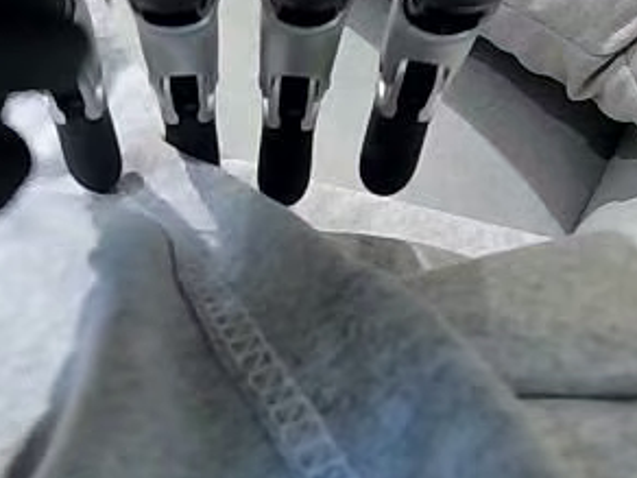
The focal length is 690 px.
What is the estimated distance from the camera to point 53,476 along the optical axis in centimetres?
8.5

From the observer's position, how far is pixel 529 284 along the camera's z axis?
10.7cm

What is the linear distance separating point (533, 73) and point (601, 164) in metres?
0.069

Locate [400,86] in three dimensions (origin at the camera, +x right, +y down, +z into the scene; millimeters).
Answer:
(15, -30, 143)

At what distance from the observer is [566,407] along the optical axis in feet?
0.322

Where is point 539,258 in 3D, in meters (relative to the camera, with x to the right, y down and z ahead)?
(0.034, 0.003, 0.111)

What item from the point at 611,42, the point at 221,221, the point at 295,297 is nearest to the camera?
the point at 295,297

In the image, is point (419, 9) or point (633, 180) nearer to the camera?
point (419, 9)

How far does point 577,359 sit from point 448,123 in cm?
32.8

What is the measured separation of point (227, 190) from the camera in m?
0.139

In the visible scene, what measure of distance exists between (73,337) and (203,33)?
6.4 cm

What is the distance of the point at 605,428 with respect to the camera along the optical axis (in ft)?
0.313

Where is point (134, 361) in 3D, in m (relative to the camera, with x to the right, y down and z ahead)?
(-0.029, 0.019, 0.104)

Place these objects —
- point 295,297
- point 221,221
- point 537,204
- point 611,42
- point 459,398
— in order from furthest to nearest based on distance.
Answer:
point 537,204 > point 611,42 > point 221,221 > point 295,297 > point 459,398

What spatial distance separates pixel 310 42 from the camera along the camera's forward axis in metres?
0.138

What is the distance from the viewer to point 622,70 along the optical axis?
1.193ft

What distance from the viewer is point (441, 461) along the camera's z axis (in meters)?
0.085

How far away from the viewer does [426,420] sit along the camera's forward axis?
0.294 ft

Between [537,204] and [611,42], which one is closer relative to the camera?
[611,42]

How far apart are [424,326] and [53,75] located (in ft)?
0.200

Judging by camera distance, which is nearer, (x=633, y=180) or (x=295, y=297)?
(x=295, y=297)

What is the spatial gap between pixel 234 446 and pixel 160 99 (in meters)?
0.088

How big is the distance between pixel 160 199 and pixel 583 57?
0.286 meters
